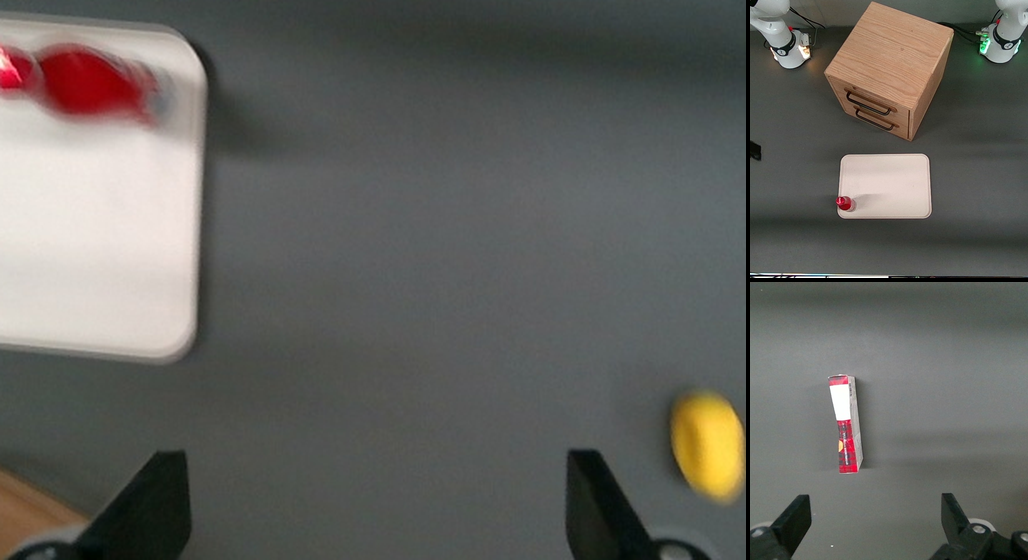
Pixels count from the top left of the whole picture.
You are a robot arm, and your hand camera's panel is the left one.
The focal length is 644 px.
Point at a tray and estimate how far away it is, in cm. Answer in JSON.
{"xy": [22, 243], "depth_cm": 52.9}
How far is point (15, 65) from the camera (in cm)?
34.5
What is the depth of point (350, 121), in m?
0.519
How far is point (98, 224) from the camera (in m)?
0.528
